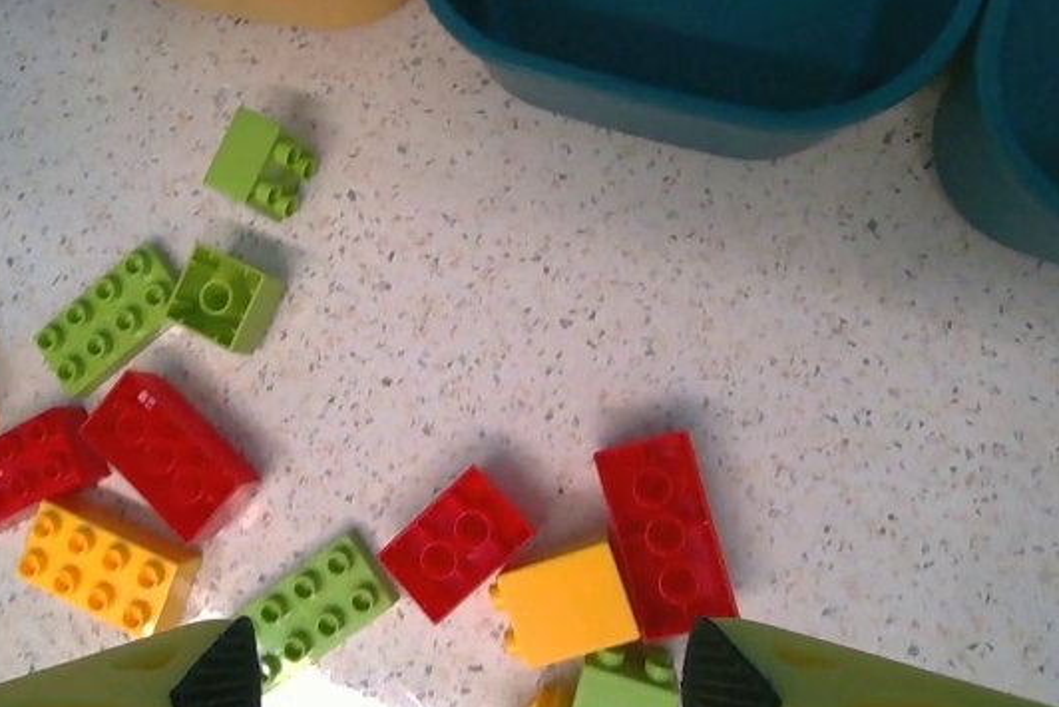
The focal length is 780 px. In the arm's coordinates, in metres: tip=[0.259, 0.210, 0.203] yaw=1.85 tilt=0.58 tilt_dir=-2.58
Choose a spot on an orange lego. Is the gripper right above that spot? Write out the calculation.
Orange lego: at (568, 608)
Spot straight below the gripper: (565, 516)
Gap right in the image ≈ 0.002 m
Gap up in the image ≈ -0.027 m
Image right, in the arm's axes = (cos(yaw), sin(yaw)) = (cos(1.85), sin(1.85)) = (-0.276, 0.961)
Image up, in the arm's axes = (-sin(yaw), cos(yaw)) = (-0.961, -0.276)
Move = gap right * image right + gap up * image up = 0.002 * (-0.276, 0.961) + (-0.027) * (-0.961, -0.276) = (0.025, 0.009) m
New position = tip + move = (0.259, 0.210) + (0.025, 0.009) = (0.284, 0.219) m
Length of the move = sqrt(0.025^2 + 0.009^2) = 0.027 m
Lined up (within 0.02 m)? 0.027 >= 0.02, so no
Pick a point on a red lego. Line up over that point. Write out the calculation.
Red lego: at (665, 544)
Spot straight below the gripper: (565, 516)
Gap right in the image ≈ 0.033 m
Gap up in the image ≈ -0.007 m
Image right, in the arm's axes = (cos(yaw), sin(yaw)) = (cos(1.85), sin(1.85)) = (-0.276, 0.961)
Image up, in the arm's axes = (-sin(yaw), cos(yaw)) = (-0.961, -0.276)
Move = gap right * image right + gap up * image up = 0.033 * (-0.276, 0.961) + (-0.007) * (-0.961, -0.276) = (-0.002, 0.034) m
New position = tip + move = (0.259, 0.210) + (-0.002, 0.034) = (0.257, 0.244) m
Length of the move = sqrt((-0.002)^2 + 0.034^2) = 0.034 m
Lined up to begin with (within 0.02 m)? 0.034 >= 0.02, so no
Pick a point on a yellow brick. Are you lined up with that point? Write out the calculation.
Yellow brick: at (104, 564)
Spot straight below the gripper: (565, 516)
Gap right in the image ≈ -0.172 m
Gap up in the image ≈ -0.018 m
Image right, in the arm's axes = (cos(yaw), sin(yaw)) = (cos(1.85), sin(1.85)) = (-0.276, 0.961)
Image up, in the arm's axes = (-sin(yaw), cos(yaw)) = (-0.961, -0.276)
Move = gap right * image right + gap up * image up = -0.172 * (-0.276, 0.961) + (-0.018) * (-0.961, -0.276) = (0.065, -0.160) m
New position = tip + move = (0.259, 0.210) + (0.065, -0.160) = (0.324, 0.050) m
Length of the move = sqrt(0.065^2 + (-0.160)^2) = 0.173 m
Lined up (within 0.02 m)? 0.173 >= 0.02, so no
